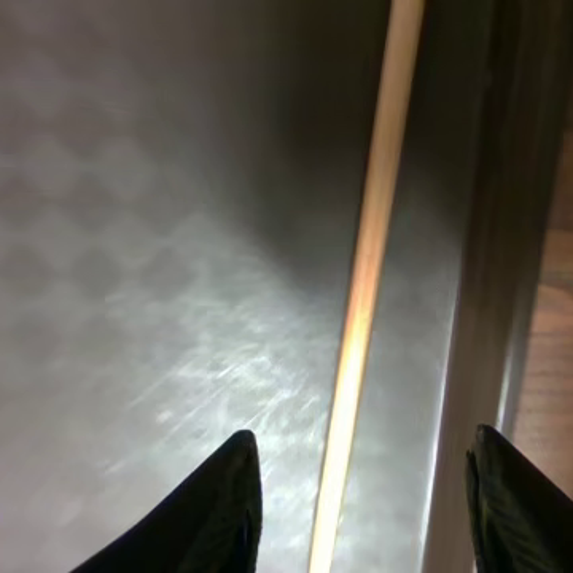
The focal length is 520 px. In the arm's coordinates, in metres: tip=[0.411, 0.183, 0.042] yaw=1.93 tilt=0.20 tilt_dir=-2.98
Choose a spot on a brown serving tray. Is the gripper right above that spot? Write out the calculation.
Brown serving tray: pixel (59, 241)
Going straight down, the gripper lands at: (348, 373)
Offset right in the image ≈ -0.073 m
Offset up in the image ≈ 0.036 m
Image right, in the arm's axes = (cos(yaw), sin(yaw)) = (cos(1.93), sin(1.93)) = (-0.352, 0.936)
Image up, in the arm's axes = (-sin(yaw), cos(yaw)) = (-0.936, -0.352)
Move = offset right * image right + offset up * image up = -0.073 * (-0.352, 0.936) + 0.036 * (-0.936, -0.352) = (-0.008, -0.081) m
Target = tip + move = (0.411, 0.183) + (-0.008, -0.081) = (0.403, 0.102) m
Length of the move = sqrt((-0.008)^2 + (-0.081)^2) = 0.081 m
Lined up (within 0.02 m)? 0.081 >= 0.02, so no
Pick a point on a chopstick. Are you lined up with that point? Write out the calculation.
Chopstick: pixel (363, 301)
Going straight down, the gripper lands at: (348, 373)
Offset right in the image ≈ 0.003 m
Offset up in the image ≈ 0.020 m
Image right, in the arm's axes = (cos(yaw), sin(yaw)) = (cos(1.93), sin(1.93)) = (-0.352, 0.936)
Image up, in the arm's axes = (-sin(yaw), cos(yaw)) = (-0.936, -0.352)
Move = offset right * image right + offset up * image up = 0.003 * (-0.352, 0.936) + 0.020 * (-0.936, -0.352) = (-0.020, -0.004) m
Target = tip + move = (0.411, 0.183) + (-0.020, -0.004) = (0.391, 0.179) m
Length of the move = sqrt((-0.020)^2 + (-0.004)^2) = 0.02040 m
Lined up (within 0.02 m)? 0.02040 >= 0.02, so no
